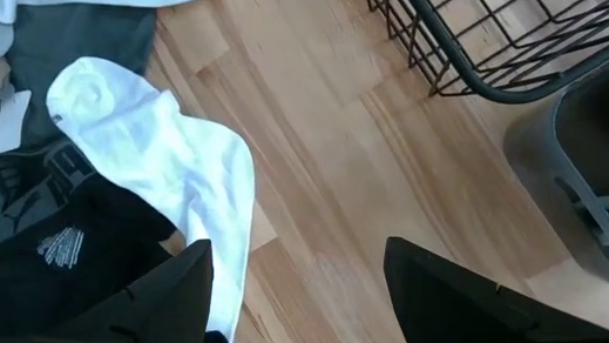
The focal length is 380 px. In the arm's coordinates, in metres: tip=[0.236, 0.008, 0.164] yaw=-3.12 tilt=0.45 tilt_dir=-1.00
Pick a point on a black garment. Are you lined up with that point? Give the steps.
Black garment: at (62, 257)
Going straight down, the gripper lands at: (344, 220)
Offset right in the image: about -0.199 m
Offset up in the image: about -0.029 m
Image right, in the arm's axes = (cos(yaw), sin(yaw)) = (cos(-3.12), sin(-3.12)) = (-1.000, -0.022)
Image up, in the arm's axes = (-sin(yaw), cos(yaw)) = (0.022, -1.000)
Move = offset right * image right + offset up * image up = -0.199 * (-1.000, -0.022) + (-0.029) * (0.022, -1.000) = (0.198, 0.033) m
Goal = tip + move = (0.236, 0.008) + (0.198, 0.033) = (0.434, 0.041) m
Distance to move = sqrt(0.198^2 + 0.033^2) = 0.201 m
Lined up (within 0.02 m)? 0.201 >= 0.02, so no
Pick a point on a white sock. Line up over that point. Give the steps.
White sock: at (162, 152)
Going straight down, the gripper lands at: (344, 220)
Offset right in the image: about -0.125 m
Offset up in the image: about 0.048 m
Image right, in the arm's axes = (cos(yaw), sin(yaw)) = (cos(-3.12), sin(-3.12)) = (-1.000, -0.022)
Image up, in the arm's axes = (-sin(yaw), cos(yaw)) = (0.022, -1.000)
Move = offset right * image right + offset up * image up = -0.125 * (-1.000, -0.022) + 0.048 * (0.022, -1.000) = (0.126, -0.045) m
Goal = tip + move = (0.236, 0.008) + (0.126, -0.045) = (0.362, -0.037) m
Distance to move = sqrt(0.126^2 + (-0.045)^2) = 0.134 m
Lined up before the move (within 0.02 m)? 0.134 >= 0.02, so no
